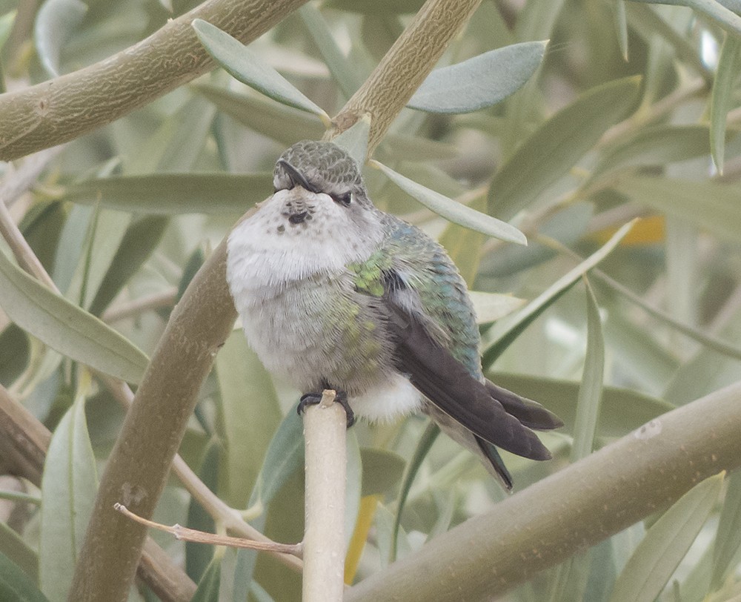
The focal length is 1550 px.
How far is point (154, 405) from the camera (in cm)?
19.7
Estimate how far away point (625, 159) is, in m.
0.296
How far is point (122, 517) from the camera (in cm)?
20.3
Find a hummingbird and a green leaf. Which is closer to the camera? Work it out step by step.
Hummingbird: at (368, 309), depth ≈ 22.8 cm
Green leaf: at (174, 192), depth ≈ 25.3 cm
Compare the depths: 22.8 < 25.3
Closer: hummingbird
